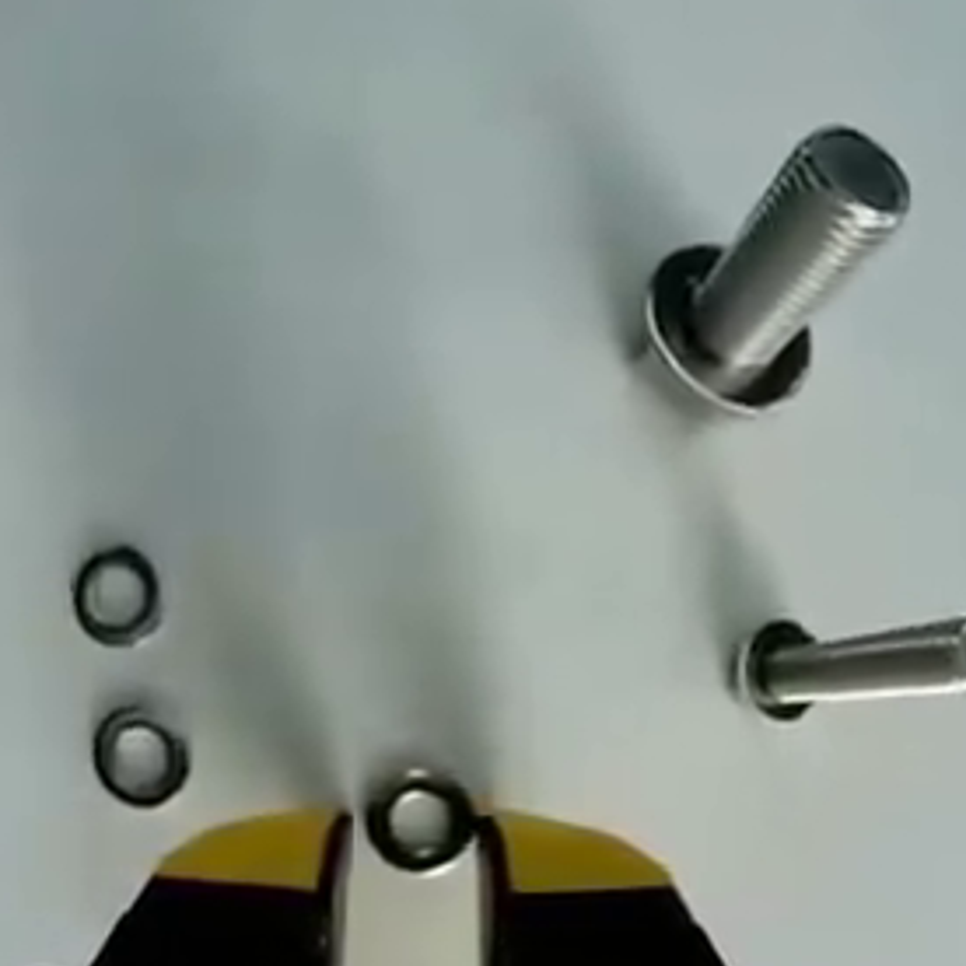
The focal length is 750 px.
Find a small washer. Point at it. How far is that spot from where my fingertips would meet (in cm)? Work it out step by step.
Where the fingertips would meet: pixel (399, 834), depth ≈ 12.5 cm
Small washer: pixel (117, 586), depth ≈ 13.3 cm
Ahead = object depth - fingertip depth = 13.3 - 12.5 = 0.8 cm
Right of the fingertips ≈ -5.3 cm
Down from the fingertips ≈ -4.5 cm
Distance = √(ahead² + right² + down²) = √(0.8² + (-5.3)² + (-4.5)²) = 7.0 cm
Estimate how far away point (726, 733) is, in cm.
12.4
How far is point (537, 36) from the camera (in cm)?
17.2
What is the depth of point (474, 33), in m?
0.171
